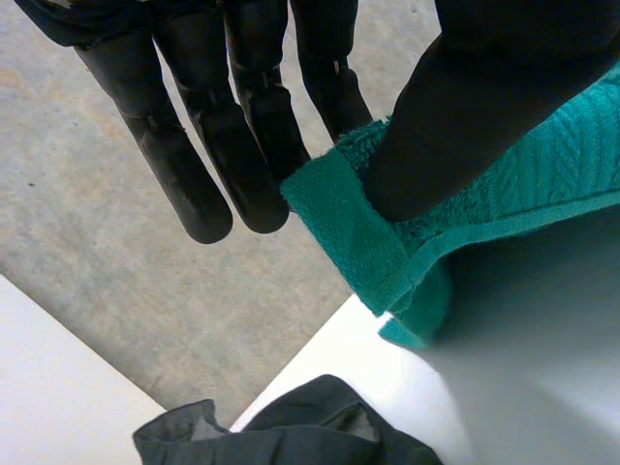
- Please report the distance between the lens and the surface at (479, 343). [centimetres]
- approximately 28.4 cm
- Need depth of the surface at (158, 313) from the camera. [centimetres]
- approximately 58.7 cm
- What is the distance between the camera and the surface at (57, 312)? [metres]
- approximately 0.568 m
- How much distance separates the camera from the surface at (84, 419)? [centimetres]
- approximately 44.7 cm
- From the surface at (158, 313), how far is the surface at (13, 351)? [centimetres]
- approximately 18.1 cm
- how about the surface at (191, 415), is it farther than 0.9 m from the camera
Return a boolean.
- false
